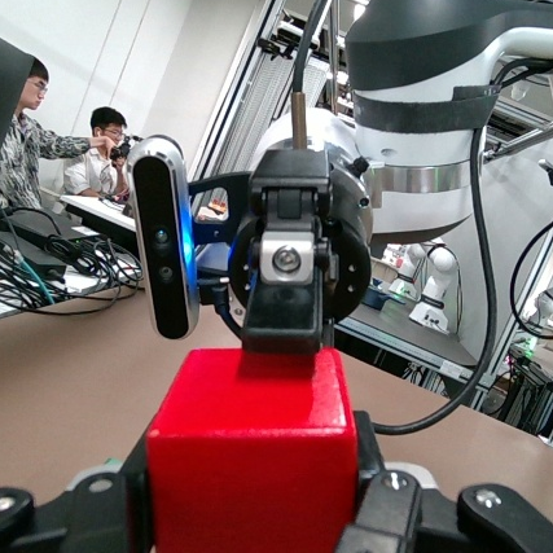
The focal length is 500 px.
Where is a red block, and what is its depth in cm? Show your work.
Location: (251, 435)
Edges: (148, 450), (356, 450)
Apparent size = 356 - 148 = 208 px
Real size ~ 4.8 cm
Distance from the camera = focal length * real size / apparent size = 500 * 4.8 / 208 = 11.5 cm
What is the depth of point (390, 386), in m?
1.371
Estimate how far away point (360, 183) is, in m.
0.303
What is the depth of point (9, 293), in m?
0.916
